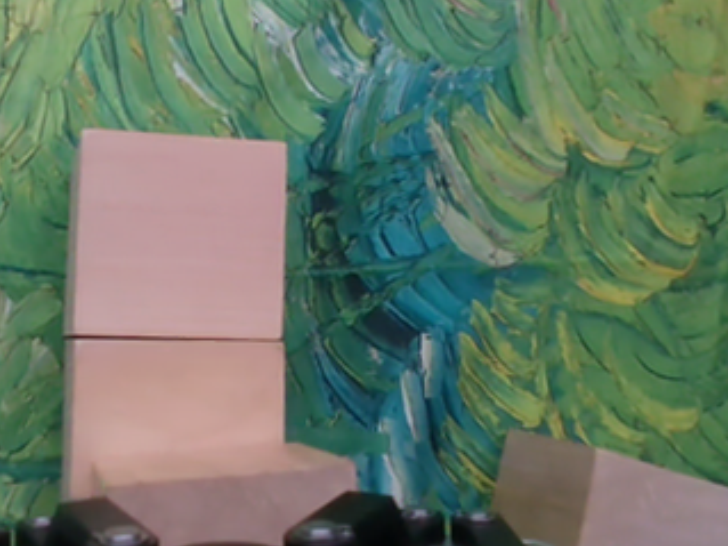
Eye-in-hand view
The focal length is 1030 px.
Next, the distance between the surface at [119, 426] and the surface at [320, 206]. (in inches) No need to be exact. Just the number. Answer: 5
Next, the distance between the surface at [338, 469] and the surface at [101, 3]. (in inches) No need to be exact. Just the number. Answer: 7
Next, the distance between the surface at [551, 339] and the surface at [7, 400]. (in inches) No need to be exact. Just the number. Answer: 8
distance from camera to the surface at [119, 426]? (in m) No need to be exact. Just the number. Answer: 0.28
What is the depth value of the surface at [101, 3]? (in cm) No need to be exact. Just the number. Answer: 34
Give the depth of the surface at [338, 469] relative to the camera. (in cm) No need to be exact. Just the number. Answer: 28
